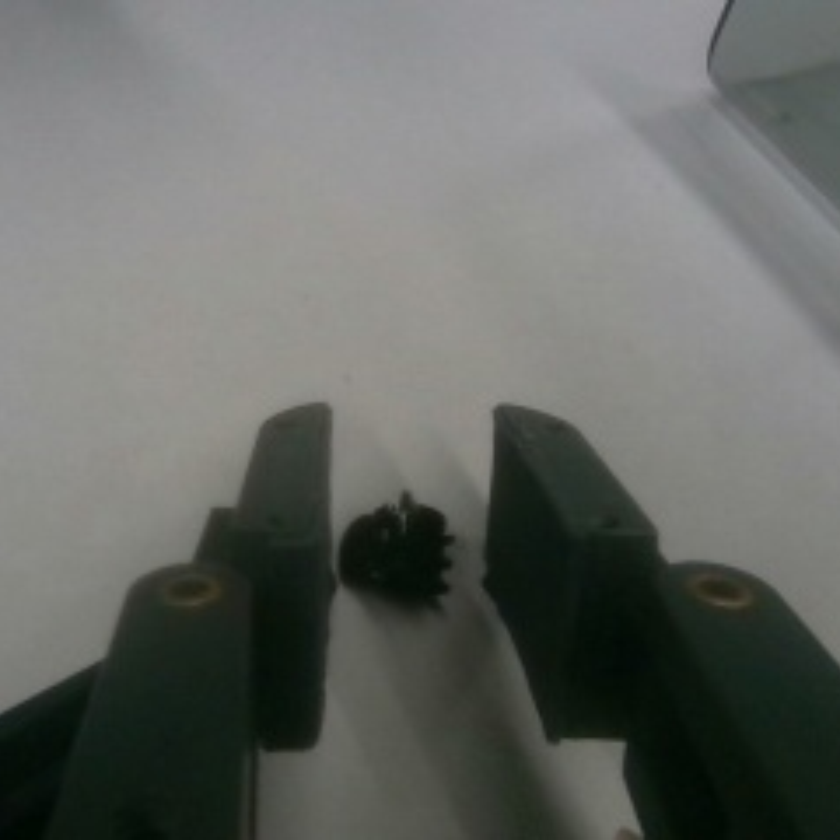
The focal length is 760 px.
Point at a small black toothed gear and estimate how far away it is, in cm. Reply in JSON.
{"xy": [397, 547], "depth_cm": 10.6}
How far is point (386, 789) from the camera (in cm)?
9.6
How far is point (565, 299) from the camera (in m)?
0.137
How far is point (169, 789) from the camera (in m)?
0.047
